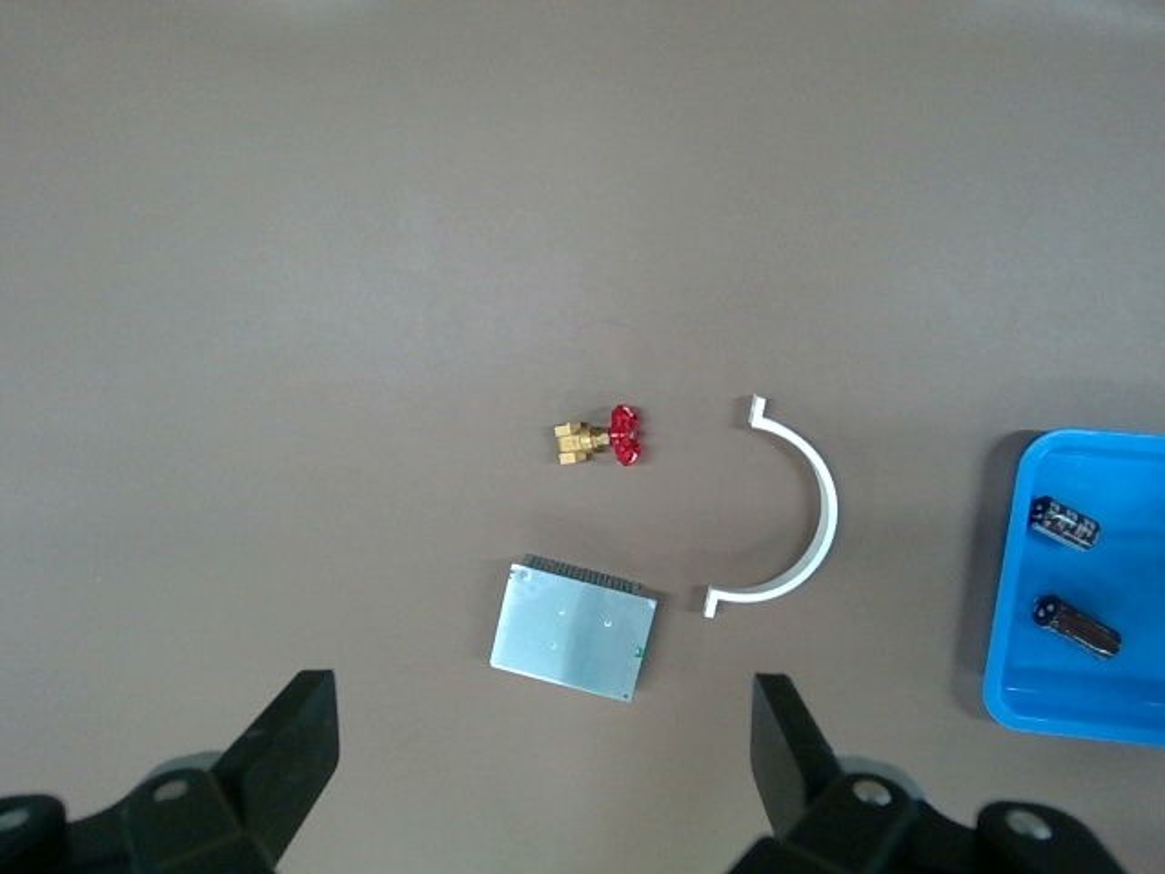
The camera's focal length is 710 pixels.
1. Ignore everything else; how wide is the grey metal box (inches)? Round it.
5 in
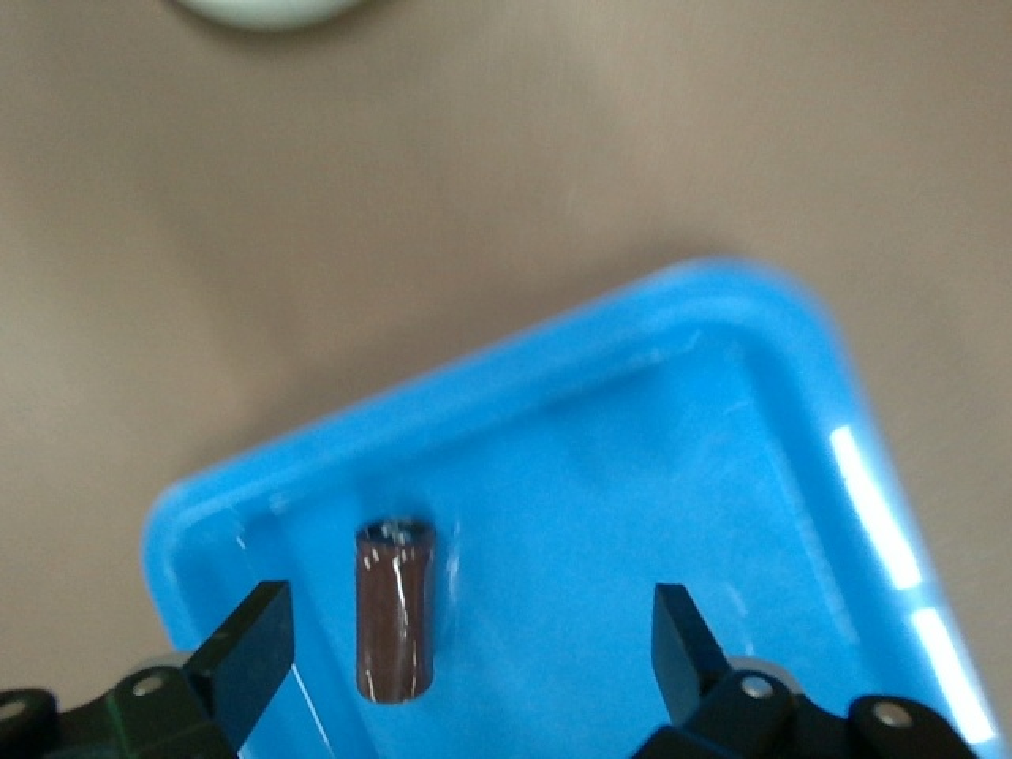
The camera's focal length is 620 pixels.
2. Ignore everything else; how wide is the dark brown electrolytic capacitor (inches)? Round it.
1 in
